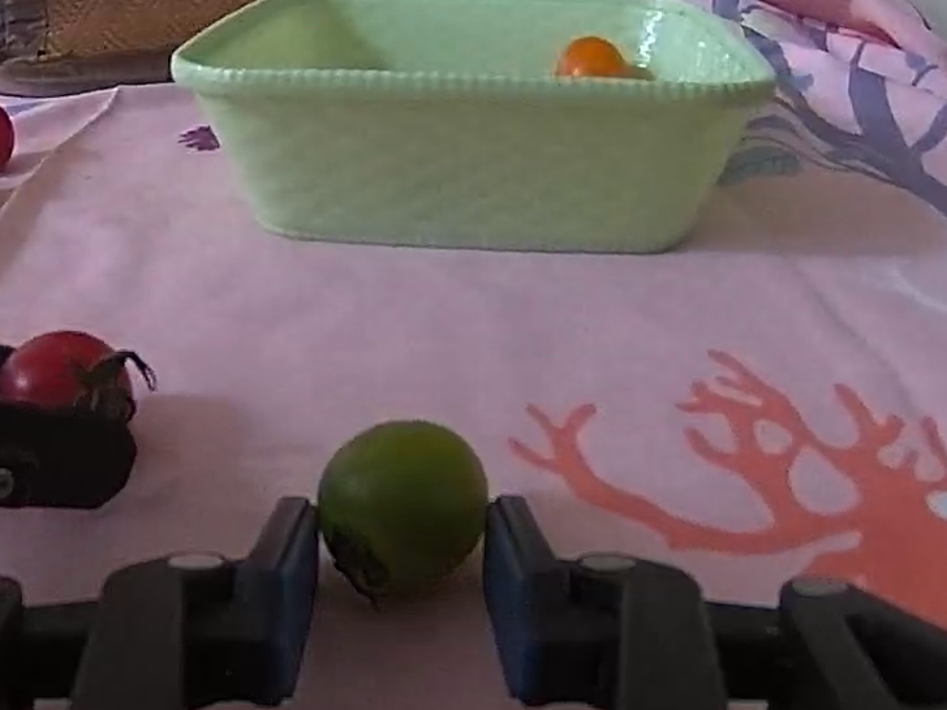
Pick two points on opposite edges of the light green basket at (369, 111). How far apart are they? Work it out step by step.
Real size ~ 14.4 cm
Edges: (203, 107), (744, 125)
Size in pixels = sqrt((744 - 203)**2 + (125 - 107)**2) = 541 px
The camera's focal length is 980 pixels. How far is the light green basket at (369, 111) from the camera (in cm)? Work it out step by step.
Depth = focal length * real size / size in pixels = 980 * 14.4 / 541 = 26.1 cm
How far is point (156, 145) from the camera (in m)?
0.36
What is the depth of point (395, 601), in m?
0.15
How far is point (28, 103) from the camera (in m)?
0.44
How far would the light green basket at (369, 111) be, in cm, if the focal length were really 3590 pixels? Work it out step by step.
Depth = focal length * real size / size in pixels = 3590 * 14.4 / 541 = 95.6 cm
